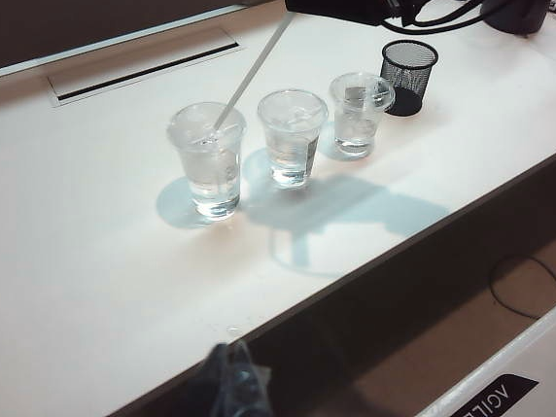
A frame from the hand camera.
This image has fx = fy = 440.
Q1. How far does the large cup seen at (208,150) sit to either side of the jaws, in mm?
A1. left: 71 mm

Q2. How far to go forward till I'm level with the large cup seen at (208,150), in mm?
A2. 406 mm

